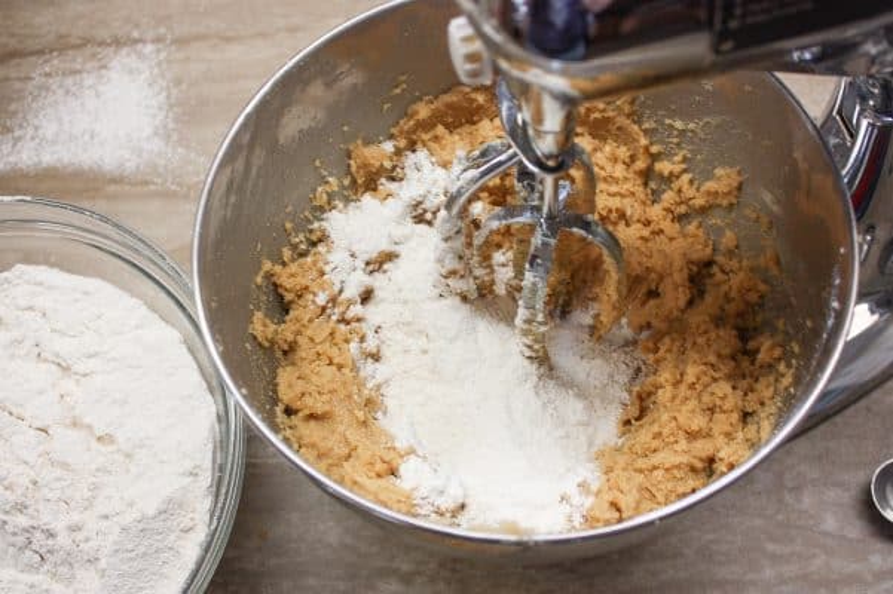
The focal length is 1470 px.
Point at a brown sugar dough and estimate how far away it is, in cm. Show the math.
Pixel: (660, 302)
Opposite edges: (259, 320), (780, 337)
Apparent span = sqrt((780 - 259)^2 + (337 - 320)^2) = 521 px
True span ≈ 18.3 cm
Depth = focal length * true span / apparent span = 1470 * 18.3 / 521 = 51.6 cm
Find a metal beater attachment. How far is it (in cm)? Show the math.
Pixel: (538, 216)
Opposite edges: (499, 85), (598, 331)
Apparent span = sqrt((598 - 499)^2 + (331 - 85)^2) = 265 px
True span ≈ 8.9 cm
Depth = focal length * true span / apparent span = 1470 * 8.9 / 265 = 49.4 cm
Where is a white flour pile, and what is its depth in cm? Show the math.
Pixel: (473, 374)
Opposite edges: (357, 202), (574, 523)
Apparent span = sqrt((574 - 357)^2 + (523 - 202)^2) = 387 px
True span ≈ 13.7 cm
Depth = focal length * true span / apparent span = 1470 * 13.7 / 387 = 52.0 cm
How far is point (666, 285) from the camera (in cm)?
52.3
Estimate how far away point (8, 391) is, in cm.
51.9
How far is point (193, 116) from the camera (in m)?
0.61
